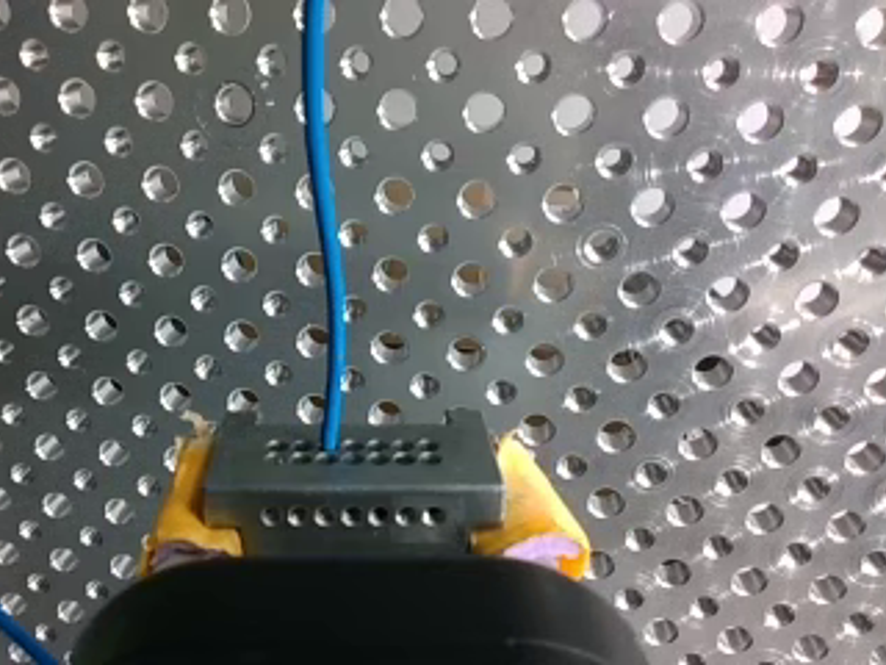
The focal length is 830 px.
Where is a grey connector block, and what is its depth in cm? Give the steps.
Position in the image: (394, 497)
Edge pixels: (206, 483), (499, 483)
Size in pixels = 499 - 206 = 293 px
Physical size ≈ 4.2 cm
Distance = focal length × physical size / size in pixels = 830 × 4.2 / 293 = 11.9 cm
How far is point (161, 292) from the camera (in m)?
0.225
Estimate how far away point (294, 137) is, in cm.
20.4
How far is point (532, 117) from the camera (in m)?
0.193
